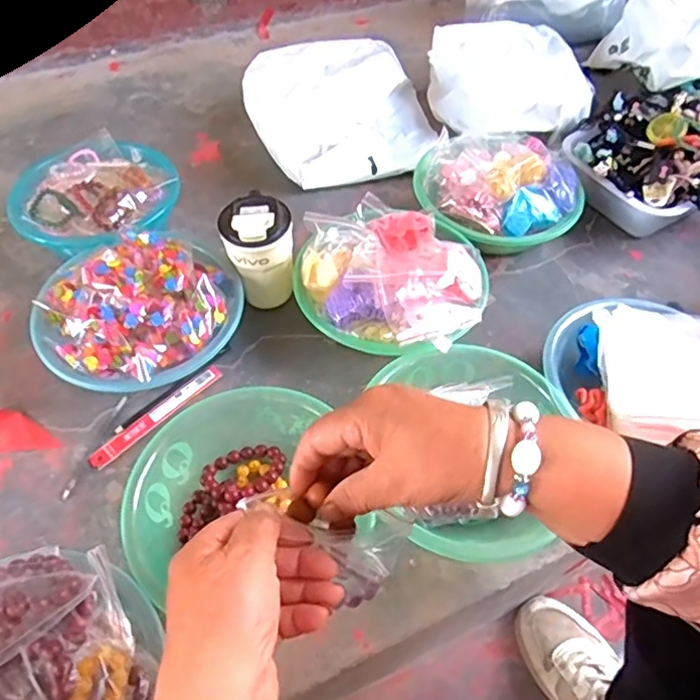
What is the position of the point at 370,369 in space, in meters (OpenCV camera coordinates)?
(0.026, 0.024, 0.722)

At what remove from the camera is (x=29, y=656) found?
43.3 centimetres

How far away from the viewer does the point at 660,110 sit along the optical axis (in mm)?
855

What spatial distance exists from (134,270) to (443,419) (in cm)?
48.7

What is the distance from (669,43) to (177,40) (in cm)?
95.1

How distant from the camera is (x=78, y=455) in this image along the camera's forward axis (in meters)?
0.654

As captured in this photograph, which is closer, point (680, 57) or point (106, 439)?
point (106, 439)

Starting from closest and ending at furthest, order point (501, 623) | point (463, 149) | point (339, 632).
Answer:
1. point (339, 632)
2. point (501, 623)
3. point (463, 149)

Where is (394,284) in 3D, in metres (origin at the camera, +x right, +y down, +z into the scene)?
(0.052, -0.077, 0.679)

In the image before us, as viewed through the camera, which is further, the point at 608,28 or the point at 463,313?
the point at 608,28

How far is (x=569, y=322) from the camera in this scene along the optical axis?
70.2cm

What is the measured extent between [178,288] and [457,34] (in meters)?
0.701

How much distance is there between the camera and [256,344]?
755 mm

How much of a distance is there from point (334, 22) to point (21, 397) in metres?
1.041

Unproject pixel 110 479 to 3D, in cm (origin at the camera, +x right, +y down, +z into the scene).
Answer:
(-26.4, 14.2, 64.1)

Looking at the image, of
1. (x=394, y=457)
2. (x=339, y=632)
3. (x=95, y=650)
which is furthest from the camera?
(x=339, y=632)

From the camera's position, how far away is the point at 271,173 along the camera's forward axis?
0.957 meters

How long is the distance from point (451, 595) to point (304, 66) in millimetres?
864

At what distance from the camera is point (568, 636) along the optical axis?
2.233 feet

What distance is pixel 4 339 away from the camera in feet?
2.476

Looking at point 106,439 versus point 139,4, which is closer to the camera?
point 106,439

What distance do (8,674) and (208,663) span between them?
0.303m

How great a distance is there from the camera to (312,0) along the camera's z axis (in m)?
1.282
